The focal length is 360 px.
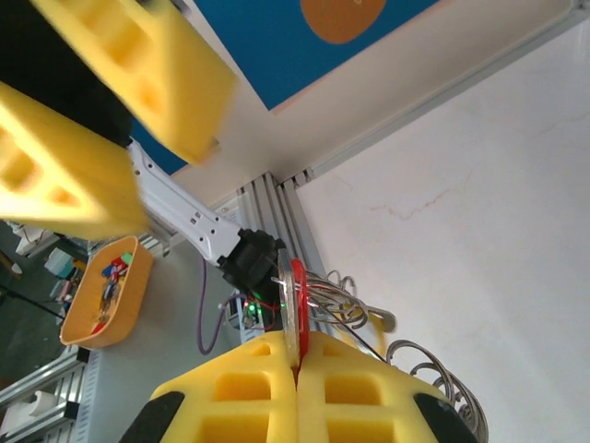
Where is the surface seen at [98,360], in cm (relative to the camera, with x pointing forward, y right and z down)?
(74.5, -40.5, 28.8)

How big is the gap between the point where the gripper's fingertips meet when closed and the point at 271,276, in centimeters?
43.2

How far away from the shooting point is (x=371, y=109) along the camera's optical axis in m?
0.79

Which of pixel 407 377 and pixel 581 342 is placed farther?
pixel 581 342

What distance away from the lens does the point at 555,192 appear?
482 mm

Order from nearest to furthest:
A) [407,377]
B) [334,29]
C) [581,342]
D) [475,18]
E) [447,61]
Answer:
[407,377] < [581,342] < [334,29] < [475,18] < [447,61]

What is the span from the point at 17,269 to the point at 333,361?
182.1cm

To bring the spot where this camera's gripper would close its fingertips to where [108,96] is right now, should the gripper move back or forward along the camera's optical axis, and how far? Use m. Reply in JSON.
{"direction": "forward", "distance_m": 0.051}

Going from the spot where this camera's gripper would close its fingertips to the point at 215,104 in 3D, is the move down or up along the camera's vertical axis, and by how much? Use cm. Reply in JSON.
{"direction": "up", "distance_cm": 6.5}

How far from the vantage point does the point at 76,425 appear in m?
0.67

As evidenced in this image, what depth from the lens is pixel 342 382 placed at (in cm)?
7.2

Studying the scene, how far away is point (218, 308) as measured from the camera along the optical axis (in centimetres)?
65.7

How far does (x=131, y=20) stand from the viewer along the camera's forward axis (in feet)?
0.29

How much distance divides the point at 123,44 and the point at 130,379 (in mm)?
716

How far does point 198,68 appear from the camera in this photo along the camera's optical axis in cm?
9.2

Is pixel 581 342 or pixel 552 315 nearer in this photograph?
pixel 581 342

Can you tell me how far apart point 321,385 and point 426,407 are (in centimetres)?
1.9

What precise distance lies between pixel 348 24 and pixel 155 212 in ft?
1.57

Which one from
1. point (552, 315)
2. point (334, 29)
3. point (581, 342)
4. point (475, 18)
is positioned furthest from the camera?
point (475, 18)

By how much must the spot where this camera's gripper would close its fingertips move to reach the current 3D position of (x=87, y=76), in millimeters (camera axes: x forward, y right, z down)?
(44, -80, -89)

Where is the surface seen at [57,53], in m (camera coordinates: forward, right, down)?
(0.126, -0.083, -0.059)

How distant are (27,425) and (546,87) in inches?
44.33

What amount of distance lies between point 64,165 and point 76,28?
0.03 m

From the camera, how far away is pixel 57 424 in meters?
0.68

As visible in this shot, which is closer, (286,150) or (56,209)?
(56,209)

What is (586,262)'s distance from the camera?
1.367ft

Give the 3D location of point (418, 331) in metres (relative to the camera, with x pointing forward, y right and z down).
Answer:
(0.466, 0.161, 0.142)
